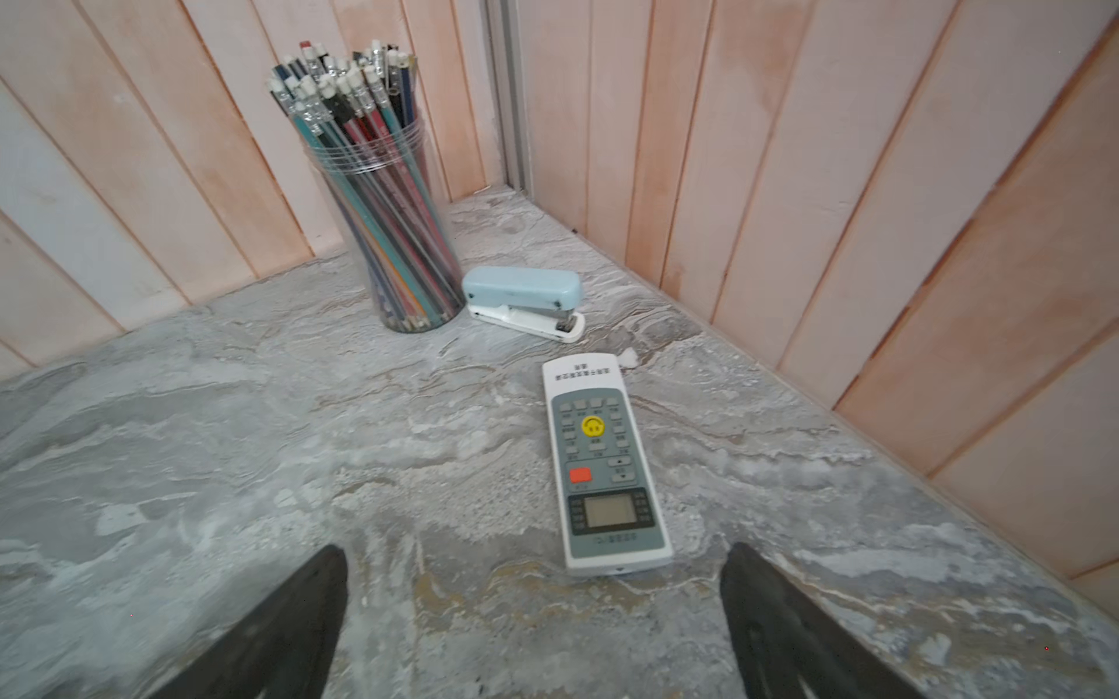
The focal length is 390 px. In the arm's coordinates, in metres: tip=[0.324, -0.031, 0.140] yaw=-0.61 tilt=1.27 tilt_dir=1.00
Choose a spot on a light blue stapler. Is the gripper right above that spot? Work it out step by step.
Light blue stapler: pixel (520, 298)
Spot straight below the gripper: (566, 664)
Offset right in the picture ≈ -0.018 m
Offset up in the picture ≈ 0.209 m
Picture right, in the arm's axes = (cos(yaw), sin(yaw)) = (cos(-0.61), sin(-0.61)) = (0.820, -0.573)
Picture up, in the arm's axes = (-sin(yaw), cos(yaw)) = (0.573, 0.820)
Move = offset right · picture right + offset up · picture up = -0.018 · (0.820, -0.573) + 0.209 · (0.573, 0.820) = (0.105, 0.182) m
New position = tip + move = (0.324, -0.031) + (0.105, 0.182) = (0.429, 0.151) m
Length of the move = √(0.105² + 0.182²) = 0.210 m
Lined up (within 0.02 m)? 0.210 ≥ 0.02, so no
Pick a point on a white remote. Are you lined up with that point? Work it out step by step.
White remote: pixel (604, 465)
Spot straight below the gripper: (566, 664)
Offset right in the picture ≈ 0.030 m
Offset up in the picture ≈ 0.084 m
Picture right, in the arm's axes = (cos(yaw), sin(yaw)) = (cos(-0.61), sin(-0.61)) = (0.820, -0.573)
Picture up, in the arm's axes = (-sin(yaw), cos(yaw)) = (0.573, 0.820)
Move = offset right · picture right + offset up · picture up = 0.030 · (0.820, -0.573) + 0.084 · (0.573, 0.820) = (0.073, 0.052) m
New position = tip + move = (0.324, -0.031) + (0.073, 0.052) = (0.397, 0.021) m
Length of the move = √(0.073² + 0.052²) = 0.090 m
Lined up (within 0.02 m)? 0.090 ≥ 0.02, so no
